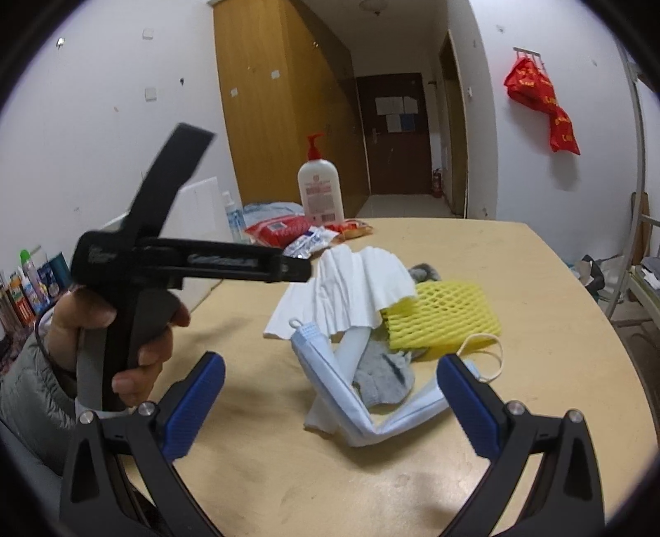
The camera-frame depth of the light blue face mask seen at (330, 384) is 13.7 centimeters.
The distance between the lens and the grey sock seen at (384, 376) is 17.8 centimeters.
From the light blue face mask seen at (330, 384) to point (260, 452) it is 8.2 centimeters.
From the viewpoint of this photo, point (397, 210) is 314.2 centimeters away.
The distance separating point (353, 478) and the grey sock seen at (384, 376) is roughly 8.0 centimeters.
